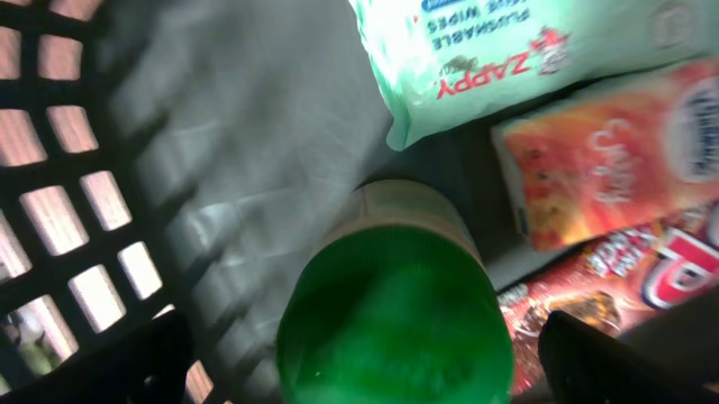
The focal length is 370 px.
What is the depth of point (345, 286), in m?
0.093
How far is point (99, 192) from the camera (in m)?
0.157
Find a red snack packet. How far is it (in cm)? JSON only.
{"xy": [647, 265], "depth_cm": 15.2}
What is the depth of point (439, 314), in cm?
8.9
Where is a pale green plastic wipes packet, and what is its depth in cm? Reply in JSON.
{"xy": [470, 55], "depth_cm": 12.6}
